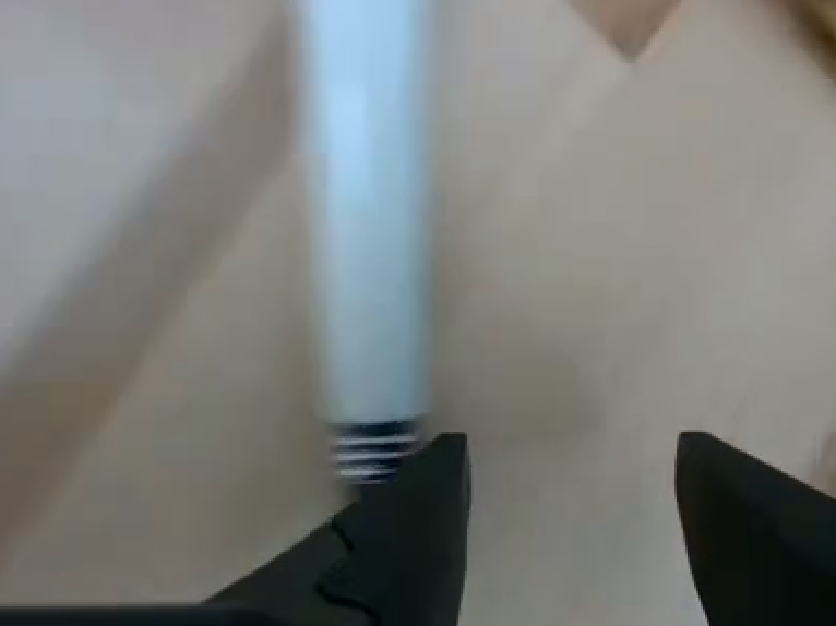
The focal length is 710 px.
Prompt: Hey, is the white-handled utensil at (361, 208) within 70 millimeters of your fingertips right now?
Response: yep

